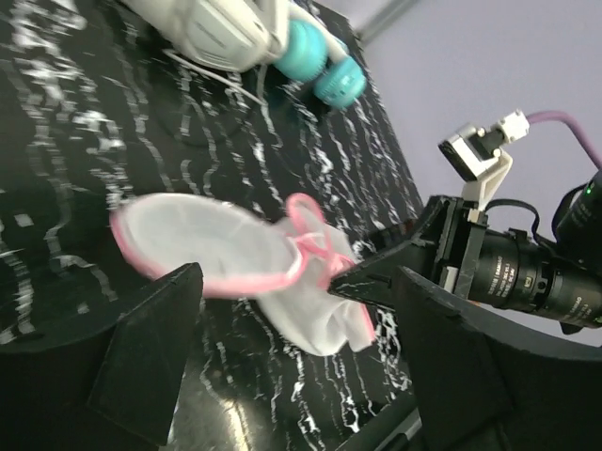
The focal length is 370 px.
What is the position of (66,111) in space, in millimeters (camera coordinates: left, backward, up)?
(212, -326, 106)

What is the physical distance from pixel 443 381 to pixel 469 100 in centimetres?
75.4

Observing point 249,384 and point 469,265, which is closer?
point 469,265

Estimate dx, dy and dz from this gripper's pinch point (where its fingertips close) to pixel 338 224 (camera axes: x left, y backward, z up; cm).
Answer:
(-5.3, -38.0, 2.6)

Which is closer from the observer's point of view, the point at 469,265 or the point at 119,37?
the point at 469,265

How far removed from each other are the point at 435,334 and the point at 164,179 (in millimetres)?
328

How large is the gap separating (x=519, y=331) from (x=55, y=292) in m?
0.303

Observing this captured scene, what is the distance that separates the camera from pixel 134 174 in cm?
34.8

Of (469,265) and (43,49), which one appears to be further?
(43,49)

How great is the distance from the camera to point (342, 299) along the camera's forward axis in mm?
318

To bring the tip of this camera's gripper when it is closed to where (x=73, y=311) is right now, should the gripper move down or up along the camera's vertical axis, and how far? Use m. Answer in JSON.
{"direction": "down", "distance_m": 0.044}

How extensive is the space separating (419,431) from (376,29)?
2.638ft

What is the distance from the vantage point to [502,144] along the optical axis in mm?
260

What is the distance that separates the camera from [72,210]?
30.1 centimetres

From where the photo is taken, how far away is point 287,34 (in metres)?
0.478

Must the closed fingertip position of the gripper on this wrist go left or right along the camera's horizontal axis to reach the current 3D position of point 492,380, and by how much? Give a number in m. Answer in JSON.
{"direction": "right", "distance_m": 0.039}

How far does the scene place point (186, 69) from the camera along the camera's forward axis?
43.7 centimetres

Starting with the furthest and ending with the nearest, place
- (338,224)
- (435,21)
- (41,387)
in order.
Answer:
(435,21) → (338,224) → (41,387)

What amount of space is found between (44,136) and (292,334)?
0.286 meters

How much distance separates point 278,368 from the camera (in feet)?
1.248

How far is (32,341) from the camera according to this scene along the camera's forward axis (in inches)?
2.82

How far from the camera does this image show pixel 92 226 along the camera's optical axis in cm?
30.7

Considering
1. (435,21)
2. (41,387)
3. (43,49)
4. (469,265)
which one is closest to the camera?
(41,387)

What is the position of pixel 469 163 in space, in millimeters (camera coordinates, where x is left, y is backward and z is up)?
(-121, -264, 47)

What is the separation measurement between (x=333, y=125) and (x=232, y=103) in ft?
0.661

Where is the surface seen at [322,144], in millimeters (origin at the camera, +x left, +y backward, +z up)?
(-31, -573, 133)

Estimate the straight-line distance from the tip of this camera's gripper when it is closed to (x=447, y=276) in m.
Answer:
0.158
